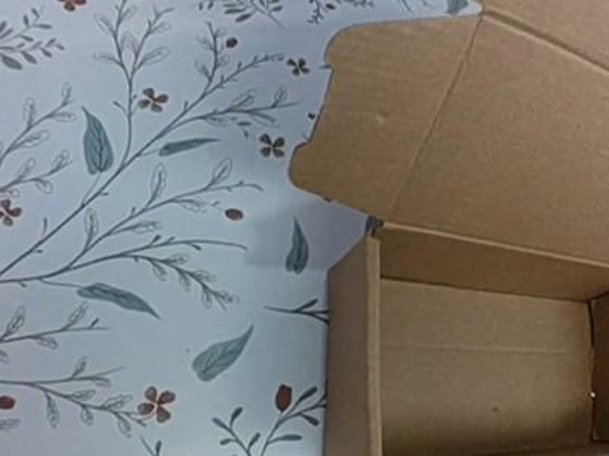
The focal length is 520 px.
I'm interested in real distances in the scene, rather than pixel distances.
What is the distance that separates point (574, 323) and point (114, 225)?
0.27m

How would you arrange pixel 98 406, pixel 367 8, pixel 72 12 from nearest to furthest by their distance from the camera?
pixel 98 406 → pixel 72 12 → pixel 367 8

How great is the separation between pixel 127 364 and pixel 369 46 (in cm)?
15.0

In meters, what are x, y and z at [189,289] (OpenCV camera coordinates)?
(-0.049, 0.026, 0.216)

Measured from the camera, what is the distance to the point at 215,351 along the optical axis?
21.2cm

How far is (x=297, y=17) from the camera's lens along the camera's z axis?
0.29 m

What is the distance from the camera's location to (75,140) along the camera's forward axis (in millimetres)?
218

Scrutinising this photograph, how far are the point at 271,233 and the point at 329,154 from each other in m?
0.07

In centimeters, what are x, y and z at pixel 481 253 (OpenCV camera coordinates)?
(7.8, 1.1, 22.1)

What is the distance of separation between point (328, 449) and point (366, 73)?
0.15m

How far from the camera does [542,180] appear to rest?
187 millimetres

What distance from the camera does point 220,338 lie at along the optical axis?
214 mm

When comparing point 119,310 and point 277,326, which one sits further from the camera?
point 277,326

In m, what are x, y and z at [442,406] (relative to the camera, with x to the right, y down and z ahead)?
(0.069, 0.087, 0.240)

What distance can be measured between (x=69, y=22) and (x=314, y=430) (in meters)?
0.23

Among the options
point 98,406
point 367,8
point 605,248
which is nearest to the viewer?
point 98,406

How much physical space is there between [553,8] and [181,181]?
168 millimetres

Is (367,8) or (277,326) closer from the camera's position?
(277,326)

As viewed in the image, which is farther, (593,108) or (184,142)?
(184,142)

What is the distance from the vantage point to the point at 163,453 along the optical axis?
19.0 cm

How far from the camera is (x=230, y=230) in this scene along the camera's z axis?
232 mm

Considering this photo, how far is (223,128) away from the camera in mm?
247

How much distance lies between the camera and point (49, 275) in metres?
0.20
